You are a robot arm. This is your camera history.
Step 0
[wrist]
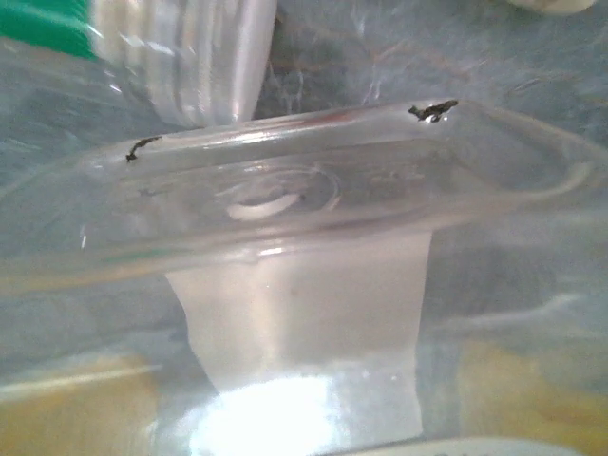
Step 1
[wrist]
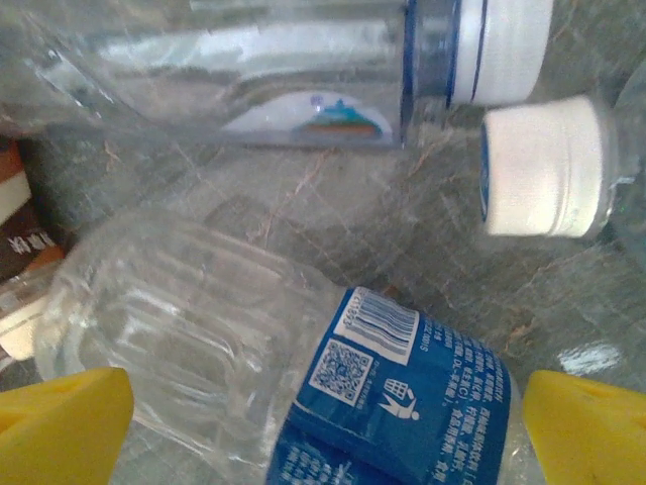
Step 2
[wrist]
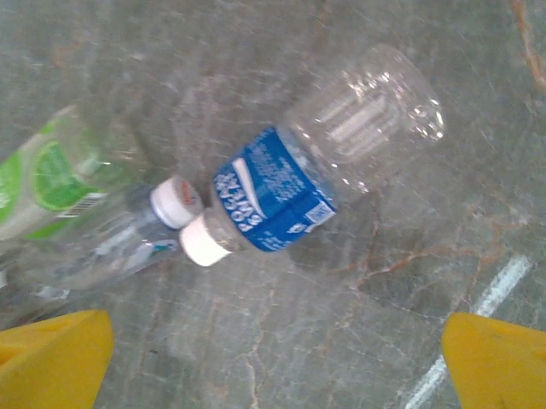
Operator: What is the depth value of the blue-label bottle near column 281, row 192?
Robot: 0.169 m.
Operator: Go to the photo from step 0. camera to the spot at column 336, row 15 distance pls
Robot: 0.108 m.
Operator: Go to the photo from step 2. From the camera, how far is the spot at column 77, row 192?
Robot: 0.220 m.
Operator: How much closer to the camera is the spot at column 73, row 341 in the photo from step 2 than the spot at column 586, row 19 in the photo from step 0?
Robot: 0.033 m.
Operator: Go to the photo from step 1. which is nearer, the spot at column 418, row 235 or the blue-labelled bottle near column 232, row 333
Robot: The spot at column 418, row 235.
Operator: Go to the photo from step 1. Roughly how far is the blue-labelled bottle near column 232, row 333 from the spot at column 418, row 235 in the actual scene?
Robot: 0.081 m.
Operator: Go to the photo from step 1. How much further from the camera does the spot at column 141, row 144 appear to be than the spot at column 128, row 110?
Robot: 0.048 m.
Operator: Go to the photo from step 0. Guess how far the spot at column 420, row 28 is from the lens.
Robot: 0.110 m.
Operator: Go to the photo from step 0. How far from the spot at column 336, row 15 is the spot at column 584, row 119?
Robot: 0.087 m.
